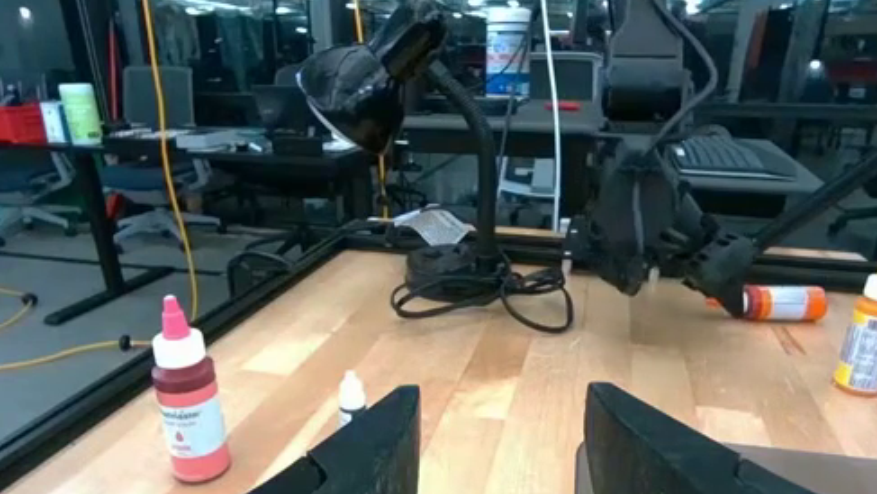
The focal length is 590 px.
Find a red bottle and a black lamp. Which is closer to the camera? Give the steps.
Red bottle: pixel (184, 383), depth ≈ 34.0 cm
Black lamp: pixel (352, 76), depth ≈ 61.0 cm
Depths: 34.0 < 61.0
Answer: red bottle
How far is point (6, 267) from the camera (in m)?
3.211
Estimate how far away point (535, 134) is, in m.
1.031
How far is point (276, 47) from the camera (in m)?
3.743
